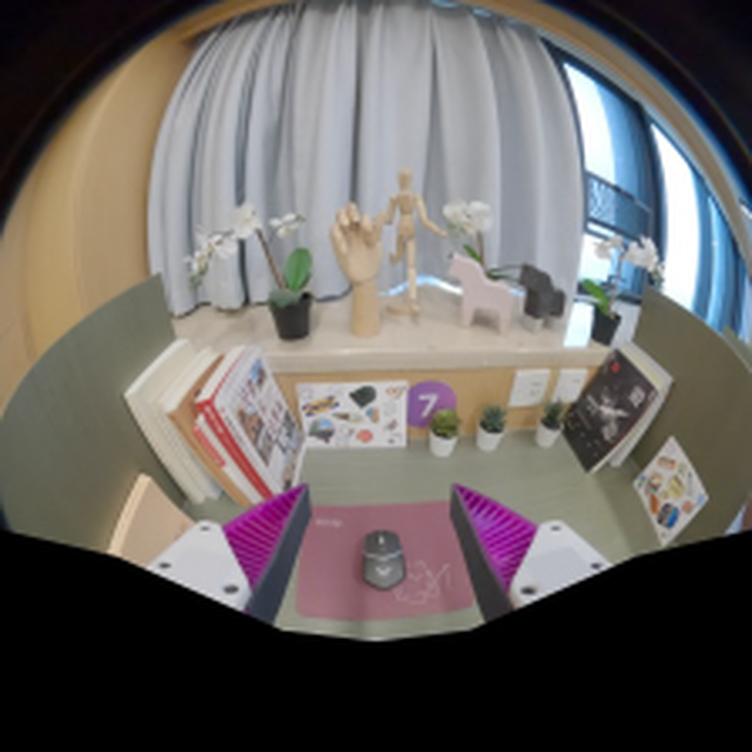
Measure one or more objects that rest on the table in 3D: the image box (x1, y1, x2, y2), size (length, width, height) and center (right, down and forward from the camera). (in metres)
- small potted plant: [430, 410, 460, 457]; [0.060, 0.040, 0.093]; [0.137, 0.120, 0.573] m

